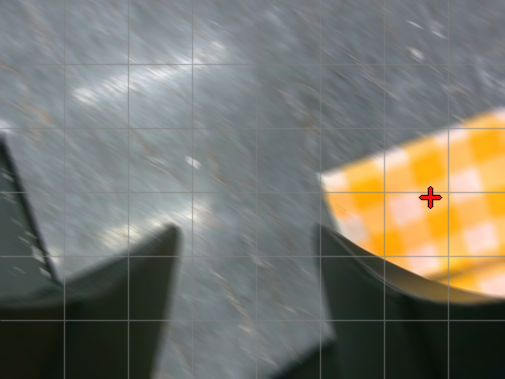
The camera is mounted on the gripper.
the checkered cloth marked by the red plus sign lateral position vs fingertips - right 153 millimeters
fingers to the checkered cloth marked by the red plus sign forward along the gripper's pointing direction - 80 millimeters
